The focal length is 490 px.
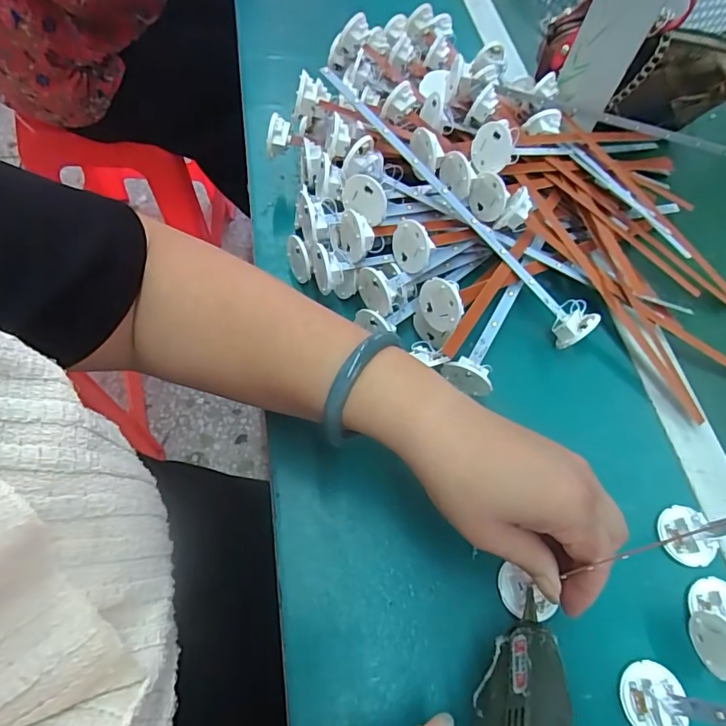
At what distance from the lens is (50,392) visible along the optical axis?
0.20m

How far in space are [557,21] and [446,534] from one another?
1.595 feet

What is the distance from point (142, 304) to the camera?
0.28m

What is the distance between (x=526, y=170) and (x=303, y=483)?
32.3cm

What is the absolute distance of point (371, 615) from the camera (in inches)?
12.02

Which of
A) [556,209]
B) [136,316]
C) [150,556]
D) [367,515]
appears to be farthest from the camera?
[556,209]

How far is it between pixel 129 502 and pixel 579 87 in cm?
48.9

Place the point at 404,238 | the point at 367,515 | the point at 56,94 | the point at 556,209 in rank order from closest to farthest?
the point at 367,515 < the point at 404,238 < the point at 556,209 < the point at 56,94

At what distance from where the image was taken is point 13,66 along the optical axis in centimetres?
70.2

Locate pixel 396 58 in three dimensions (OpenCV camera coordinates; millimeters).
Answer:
(31, -287, 464)

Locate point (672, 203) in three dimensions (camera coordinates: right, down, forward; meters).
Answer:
(0.299, -0.154, 0.476)

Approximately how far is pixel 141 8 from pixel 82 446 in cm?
78.3

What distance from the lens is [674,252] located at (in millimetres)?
461

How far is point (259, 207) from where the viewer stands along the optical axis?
0.46 m

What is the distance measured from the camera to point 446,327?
1.169ft

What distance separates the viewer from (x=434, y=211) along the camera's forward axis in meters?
0.41

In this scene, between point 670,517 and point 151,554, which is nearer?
point 151,554

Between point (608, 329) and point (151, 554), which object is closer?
point (151, 554)

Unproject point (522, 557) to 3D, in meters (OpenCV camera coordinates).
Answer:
(0.084, 0.103, 0.261)

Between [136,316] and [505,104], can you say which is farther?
[505,104]

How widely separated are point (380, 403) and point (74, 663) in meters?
0.16

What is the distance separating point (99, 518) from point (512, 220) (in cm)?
34.8

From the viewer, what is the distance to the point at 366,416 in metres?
0.26
